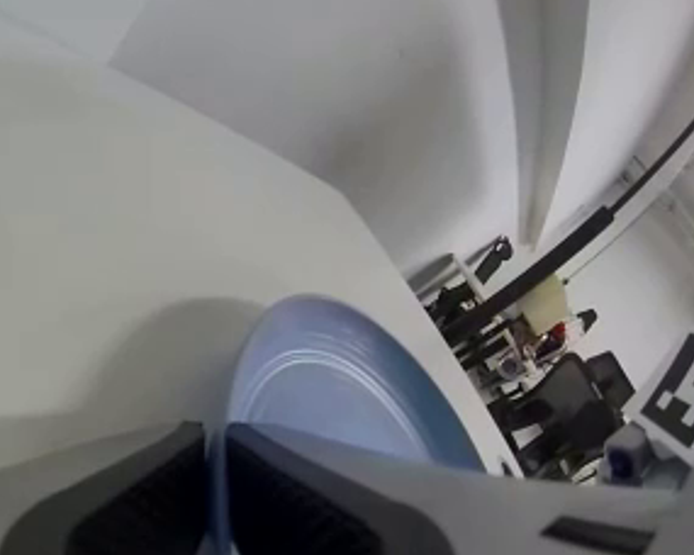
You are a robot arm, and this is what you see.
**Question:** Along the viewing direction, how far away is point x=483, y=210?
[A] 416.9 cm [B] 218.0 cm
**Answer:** [B] 218.0 cm

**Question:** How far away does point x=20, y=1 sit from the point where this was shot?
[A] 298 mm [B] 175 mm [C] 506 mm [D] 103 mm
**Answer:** [B] 175 mm

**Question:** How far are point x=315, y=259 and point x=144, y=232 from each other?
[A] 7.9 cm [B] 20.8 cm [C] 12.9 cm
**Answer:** [B] 20.8 cm

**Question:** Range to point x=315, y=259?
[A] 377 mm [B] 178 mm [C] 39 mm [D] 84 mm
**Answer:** [A] 377 mm

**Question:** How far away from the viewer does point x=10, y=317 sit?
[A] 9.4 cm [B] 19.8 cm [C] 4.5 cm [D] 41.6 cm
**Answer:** [A] 9.4 cm

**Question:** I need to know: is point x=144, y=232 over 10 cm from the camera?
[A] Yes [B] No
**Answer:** [A] Yes

